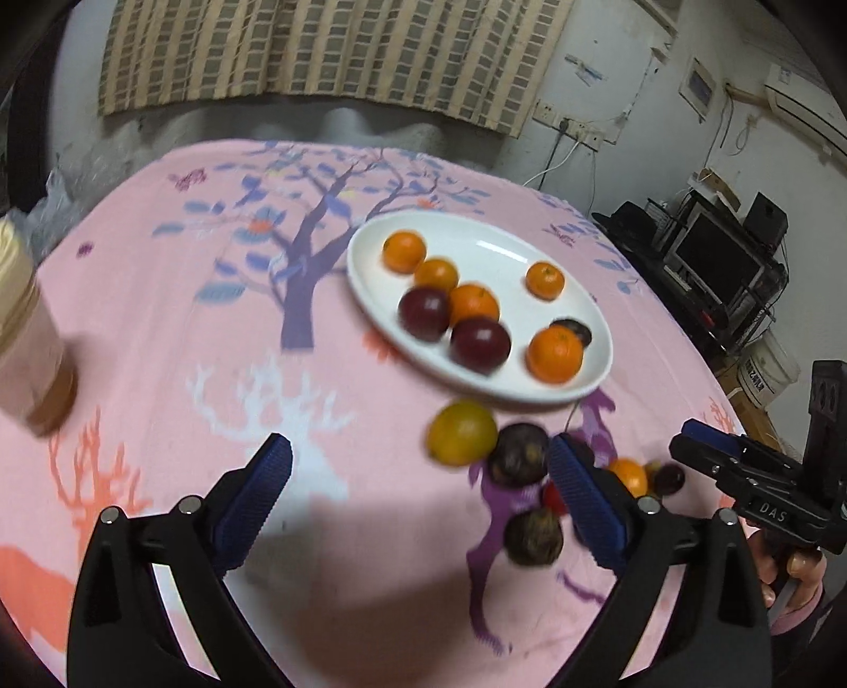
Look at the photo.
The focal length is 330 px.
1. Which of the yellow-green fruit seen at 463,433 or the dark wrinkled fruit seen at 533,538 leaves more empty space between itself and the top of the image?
the dark wrinkled fruit
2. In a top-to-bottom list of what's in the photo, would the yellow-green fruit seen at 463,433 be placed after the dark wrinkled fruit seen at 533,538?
no
